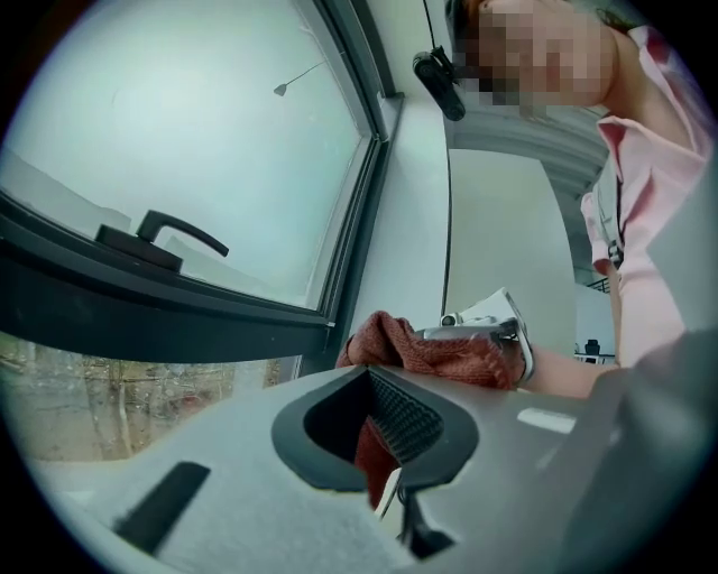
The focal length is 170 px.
Q1. Which is closest to the camera between the surface at <379, 314> and the surface at <389, 284>?
A1. surface at <379, 314>

Q2. Tell me the distance from the viewpoint to the surface at <296, 137>. Use cm. Roughly is fine. Digits only.
A2. 32

Q3. From the camera, how far is the surface at <293, 213>? Use cm. Roughly is fine. Digits only.
A3. 38

